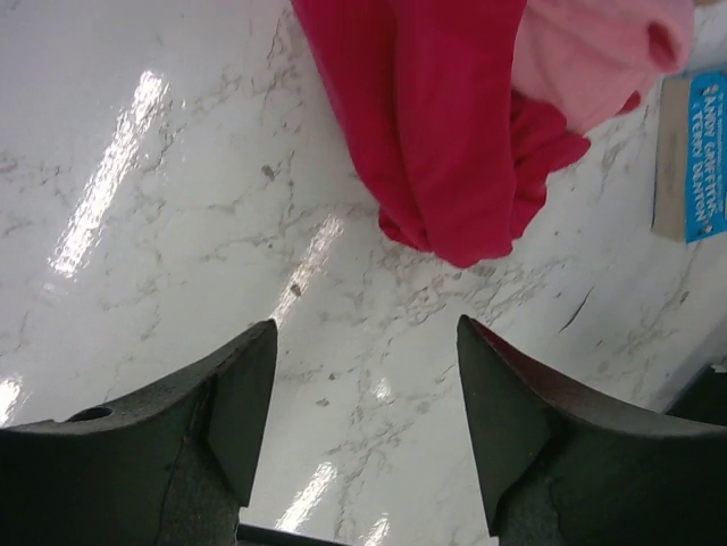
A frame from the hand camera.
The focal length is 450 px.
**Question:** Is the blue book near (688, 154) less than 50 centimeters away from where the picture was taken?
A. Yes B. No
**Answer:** A.

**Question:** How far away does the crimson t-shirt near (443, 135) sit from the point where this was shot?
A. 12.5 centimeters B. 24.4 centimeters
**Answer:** B.

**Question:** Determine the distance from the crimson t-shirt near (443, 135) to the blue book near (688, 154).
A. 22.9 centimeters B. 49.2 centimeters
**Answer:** A.

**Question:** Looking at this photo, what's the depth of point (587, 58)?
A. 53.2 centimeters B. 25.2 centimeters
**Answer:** B.

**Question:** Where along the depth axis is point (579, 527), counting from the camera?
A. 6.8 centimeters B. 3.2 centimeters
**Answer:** A.

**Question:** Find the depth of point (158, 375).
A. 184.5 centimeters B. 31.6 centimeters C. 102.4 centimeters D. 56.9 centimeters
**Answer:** B.

